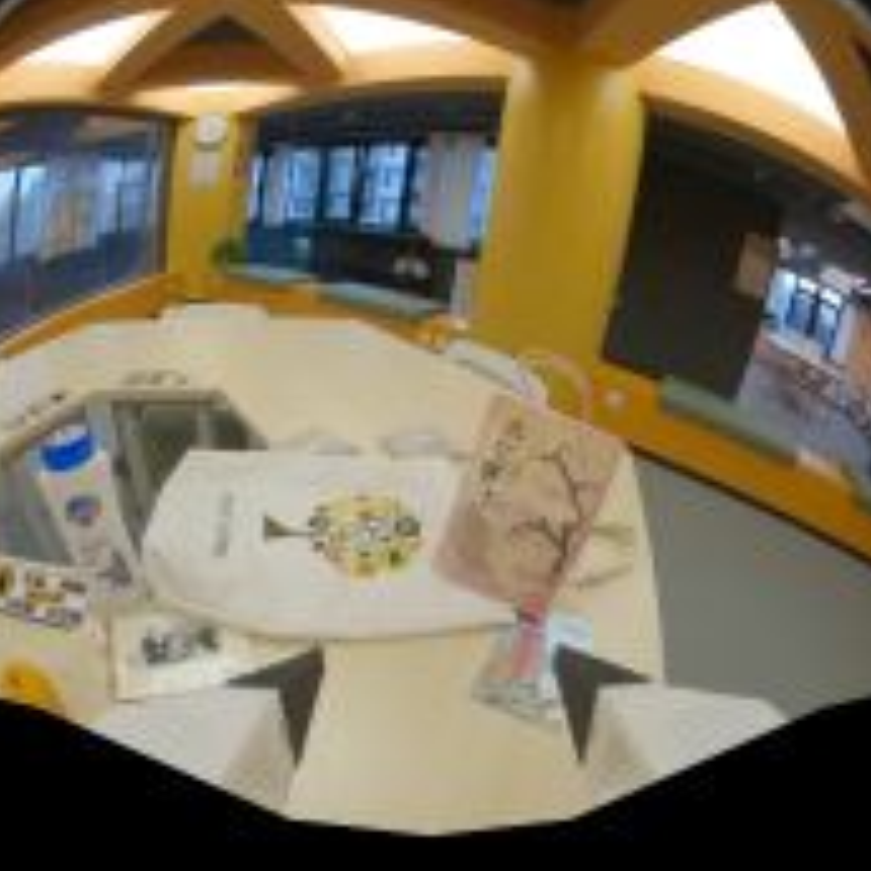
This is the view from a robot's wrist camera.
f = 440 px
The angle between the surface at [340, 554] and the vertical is 88 deg.
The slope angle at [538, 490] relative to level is 66 deg.
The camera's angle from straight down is 62 deg.
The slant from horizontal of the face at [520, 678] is 2 deg.
